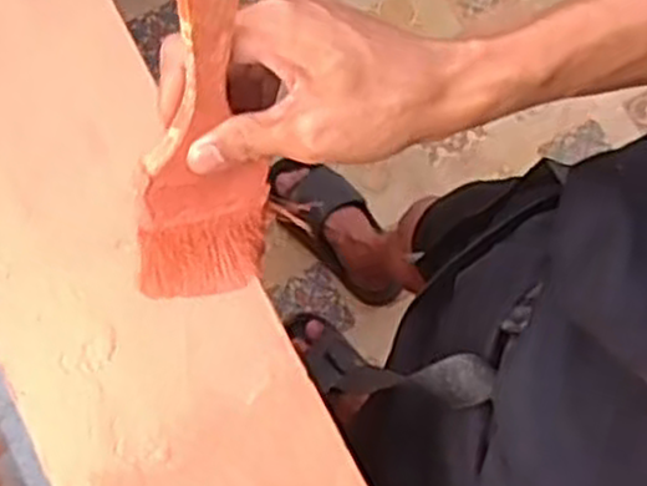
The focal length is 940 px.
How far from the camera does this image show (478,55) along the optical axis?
1.296 ft

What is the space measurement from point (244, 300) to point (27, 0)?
0.657 ft

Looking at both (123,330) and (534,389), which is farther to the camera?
(123,330)

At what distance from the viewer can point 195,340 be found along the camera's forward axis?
45.8 centimetres

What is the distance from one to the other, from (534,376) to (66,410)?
218 millimetres

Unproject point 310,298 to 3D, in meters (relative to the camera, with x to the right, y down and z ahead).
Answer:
(-0.021, 0.084, 1.441)

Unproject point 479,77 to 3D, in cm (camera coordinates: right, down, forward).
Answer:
(6.4, -6.8, 39.4)

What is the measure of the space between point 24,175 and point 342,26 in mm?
187

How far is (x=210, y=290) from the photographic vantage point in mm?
462

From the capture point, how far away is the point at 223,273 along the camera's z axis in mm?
461

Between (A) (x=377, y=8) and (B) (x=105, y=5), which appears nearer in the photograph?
(B) (x=105, y=5)

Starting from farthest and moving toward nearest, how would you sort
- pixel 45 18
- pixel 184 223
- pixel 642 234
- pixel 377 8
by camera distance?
pixel 377 8 → pixel 45 18 → pixel 184 223 → pixel 642 234

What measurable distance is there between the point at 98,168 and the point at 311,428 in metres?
0.167

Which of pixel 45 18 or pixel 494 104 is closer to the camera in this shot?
pixel 494 104

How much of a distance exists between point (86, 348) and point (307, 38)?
7.39 inches

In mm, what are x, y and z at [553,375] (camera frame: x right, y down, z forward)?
(93, 54, 394)

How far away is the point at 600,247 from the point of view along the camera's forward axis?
40.8cm

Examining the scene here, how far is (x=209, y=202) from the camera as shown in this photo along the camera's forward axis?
0.439m

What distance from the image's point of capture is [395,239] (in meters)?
1.206

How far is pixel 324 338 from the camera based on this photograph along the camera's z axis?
142.8 cm

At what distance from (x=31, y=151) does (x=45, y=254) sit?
5.5 cm

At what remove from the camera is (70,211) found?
1.524 feet

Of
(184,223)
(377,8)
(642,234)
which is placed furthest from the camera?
(377,8)
